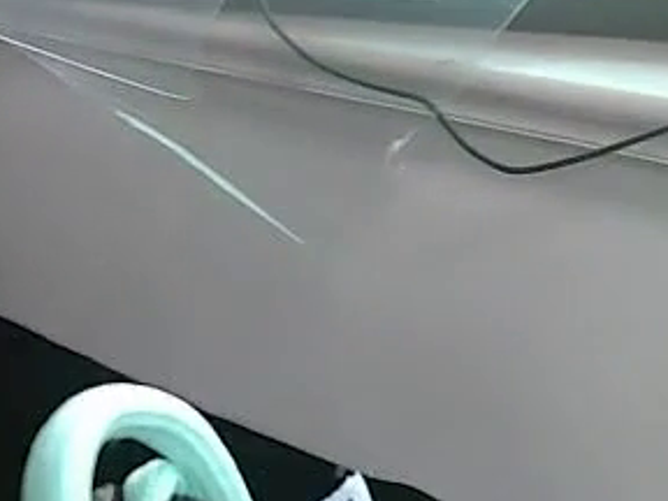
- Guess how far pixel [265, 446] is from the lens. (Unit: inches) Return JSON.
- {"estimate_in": 26.4}
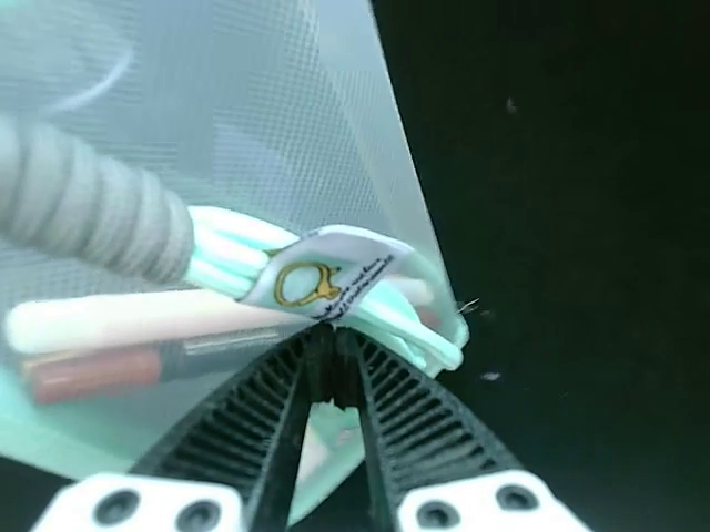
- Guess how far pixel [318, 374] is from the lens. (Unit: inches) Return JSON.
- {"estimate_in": 4.7}
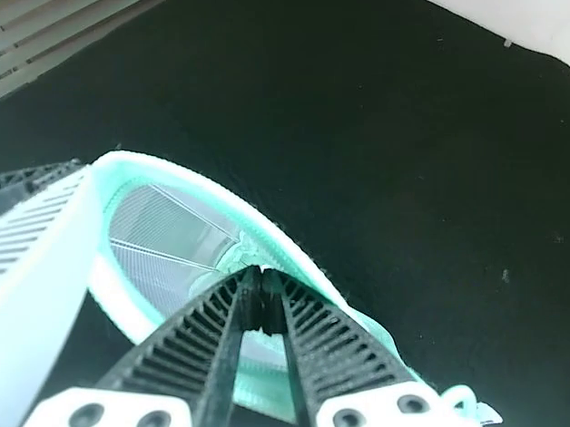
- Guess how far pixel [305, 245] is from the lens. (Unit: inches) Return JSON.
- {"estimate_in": 13.9}
